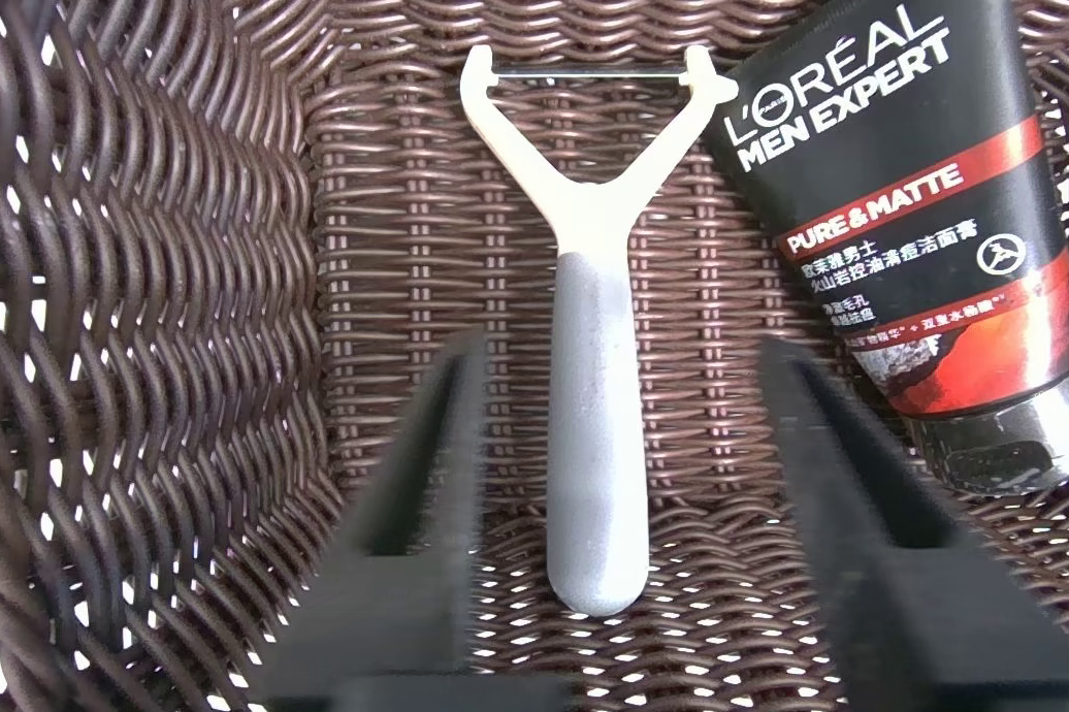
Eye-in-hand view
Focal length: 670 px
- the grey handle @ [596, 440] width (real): 20 millimeters
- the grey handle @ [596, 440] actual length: 79 millimeters
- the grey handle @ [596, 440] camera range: 142 millimeters
